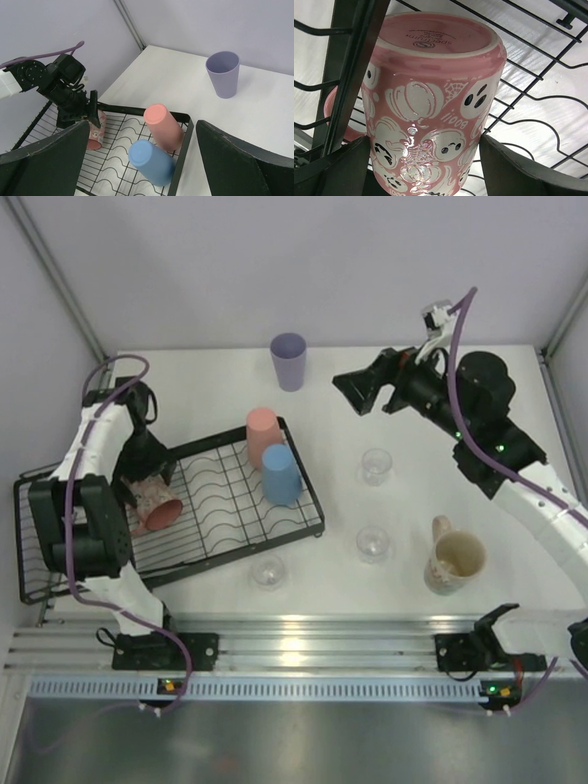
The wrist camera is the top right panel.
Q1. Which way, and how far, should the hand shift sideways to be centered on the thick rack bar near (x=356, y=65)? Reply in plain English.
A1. Roughly 24 mm left.

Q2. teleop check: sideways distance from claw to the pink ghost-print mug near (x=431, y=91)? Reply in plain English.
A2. 3 mm right.

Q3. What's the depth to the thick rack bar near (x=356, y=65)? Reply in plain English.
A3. The depth is 73 mm.

